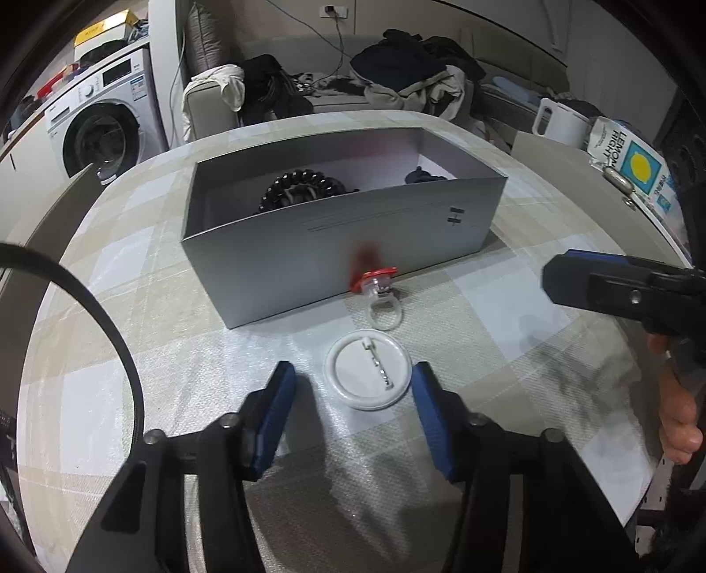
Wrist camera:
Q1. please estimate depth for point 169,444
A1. In camera coordinates, point 169,444 has a depth of 62 mm.

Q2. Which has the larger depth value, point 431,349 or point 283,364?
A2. In this photo, of point 431,349 and point 283,364, the more distant one is point 431,349.

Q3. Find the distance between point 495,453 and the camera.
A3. From where the picture was taken, point 495,453 is about 59 mm away.

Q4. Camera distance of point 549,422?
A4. As far as I can tell, point 549,422 is 106 mm from the camera.

